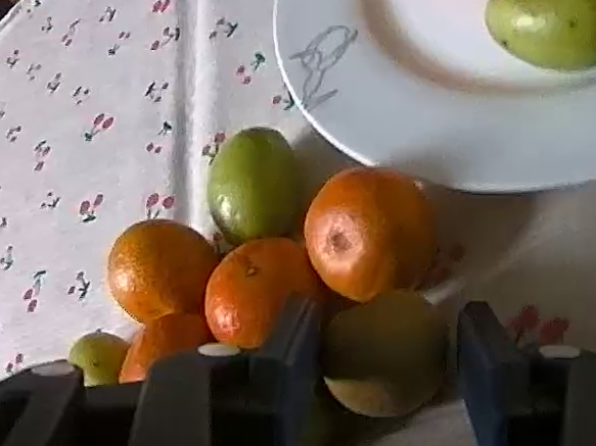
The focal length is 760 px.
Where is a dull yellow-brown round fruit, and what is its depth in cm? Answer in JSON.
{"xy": [386, 353], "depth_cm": 15.3}
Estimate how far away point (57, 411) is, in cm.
7.8
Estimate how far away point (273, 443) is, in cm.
9.6
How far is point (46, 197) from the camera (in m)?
0.309
